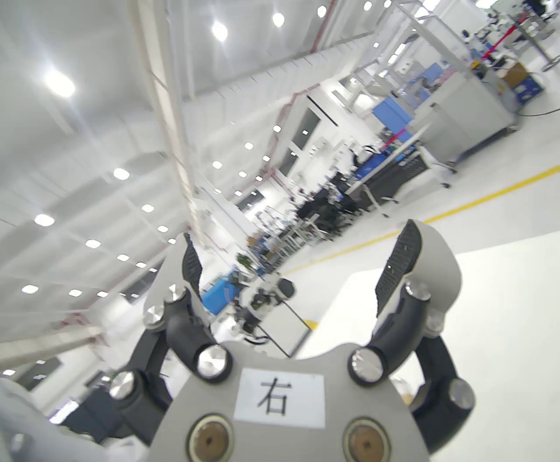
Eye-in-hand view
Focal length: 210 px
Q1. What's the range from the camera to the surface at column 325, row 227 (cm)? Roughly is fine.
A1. 501 cm

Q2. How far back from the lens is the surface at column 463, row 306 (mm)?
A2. 371 mm

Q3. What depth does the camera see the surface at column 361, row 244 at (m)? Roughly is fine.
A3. 3.21 m

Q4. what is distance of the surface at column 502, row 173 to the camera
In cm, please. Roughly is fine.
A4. 172 cm

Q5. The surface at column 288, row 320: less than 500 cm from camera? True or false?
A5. true

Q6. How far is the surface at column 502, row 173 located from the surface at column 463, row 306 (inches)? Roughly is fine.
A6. 88 in

